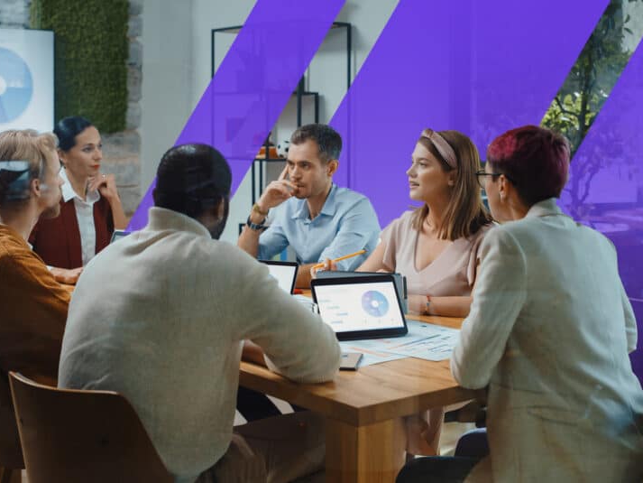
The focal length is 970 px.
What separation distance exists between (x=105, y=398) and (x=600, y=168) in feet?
3.59

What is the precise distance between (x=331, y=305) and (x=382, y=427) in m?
0.44

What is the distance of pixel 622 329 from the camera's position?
6.44 feet

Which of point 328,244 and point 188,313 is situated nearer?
point 188,313

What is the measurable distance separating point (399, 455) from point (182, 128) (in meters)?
0.85

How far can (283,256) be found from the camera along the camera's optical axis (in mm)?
2249

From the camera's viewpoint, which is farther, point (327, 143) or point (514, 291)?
point (327, 143)

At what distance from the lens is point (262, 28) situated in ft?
7.21

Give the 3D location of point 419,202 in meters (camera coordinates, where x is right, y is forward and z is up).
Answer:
(0.23, 2.28, 0.09)

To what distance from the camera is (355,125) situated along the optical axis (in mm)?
2178

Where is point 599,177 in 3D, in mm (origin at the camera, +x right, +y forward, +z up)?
(573, 2011, 132)

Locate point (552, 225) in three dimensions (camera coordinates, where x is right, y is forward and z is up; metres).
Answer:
(0.44, 1.86, 0.03)

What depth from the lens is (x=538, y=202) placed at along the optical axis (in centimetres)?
188

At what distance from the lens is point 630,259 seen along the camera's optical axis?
6.74 feet

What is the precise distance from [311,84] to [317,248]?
464 mm

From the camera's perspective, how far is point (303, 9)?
217 cm

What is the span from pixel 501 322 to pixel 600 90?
57cm

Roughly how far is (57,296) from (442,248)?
896 millimetres

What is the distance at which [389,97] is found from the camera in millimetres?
2136

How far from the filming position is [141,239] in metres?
1.85

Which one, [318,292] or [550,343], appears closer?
[550,343]
